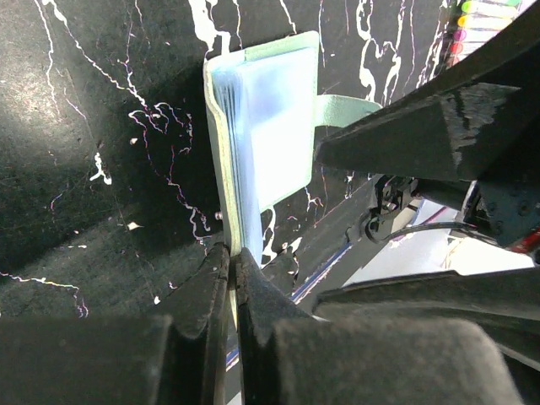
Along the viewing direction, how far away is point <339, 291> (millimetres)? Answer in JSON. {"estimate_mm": 122}
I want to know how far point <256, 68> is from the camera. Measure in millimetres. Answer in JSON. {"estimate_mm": 191}
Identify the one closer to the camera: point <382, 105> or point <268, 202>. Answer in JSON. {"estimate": "point <268, 202>"}
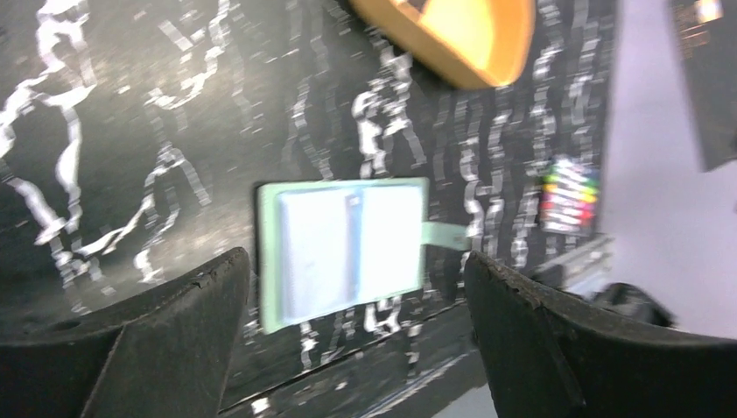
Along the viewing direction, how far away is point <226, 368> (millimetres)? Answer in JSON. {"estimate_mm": 124}
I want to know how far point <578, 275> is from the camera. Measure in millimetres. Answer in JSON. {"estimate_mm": 631}
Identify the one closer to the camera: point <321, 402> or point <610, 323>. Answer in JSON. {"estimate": "point <610, 323>"}
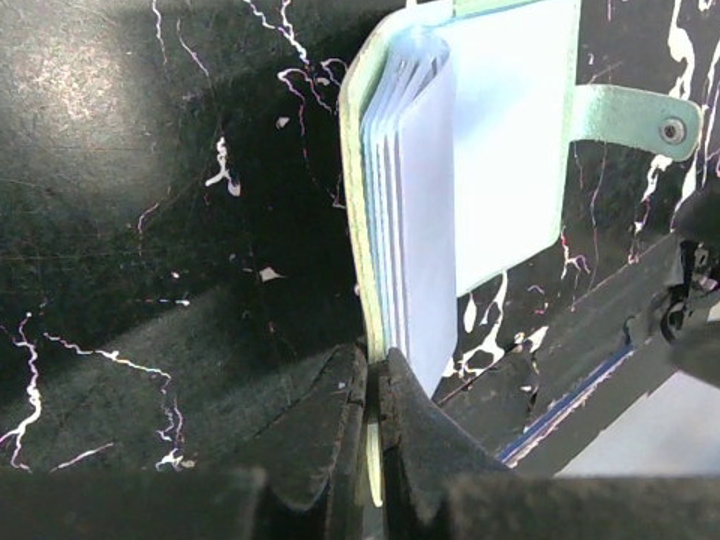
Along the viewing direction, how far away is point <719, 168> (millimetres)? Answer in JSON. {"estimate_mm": 350}
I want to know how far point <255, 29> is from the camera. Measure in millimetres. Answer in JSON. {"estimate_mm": 153}
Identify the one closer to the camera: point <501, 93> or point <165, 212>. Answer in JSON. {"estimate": "point <165, 212>"}
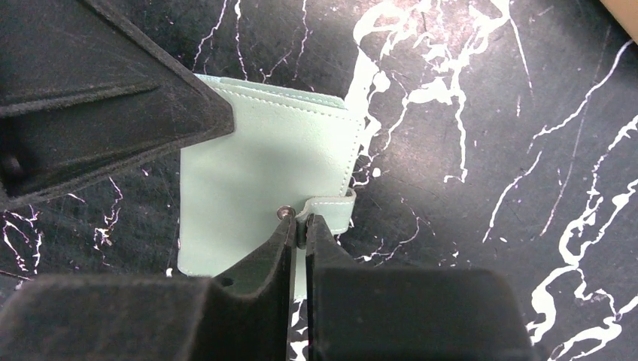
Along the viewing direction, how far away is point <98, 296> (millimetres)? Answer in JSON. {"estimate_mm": 32}
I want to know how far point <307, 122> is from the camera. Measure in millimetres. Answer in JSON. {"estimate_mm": 142}
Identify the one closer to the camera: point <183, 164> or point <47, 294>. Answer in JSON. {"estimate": "point <47, 294>"}
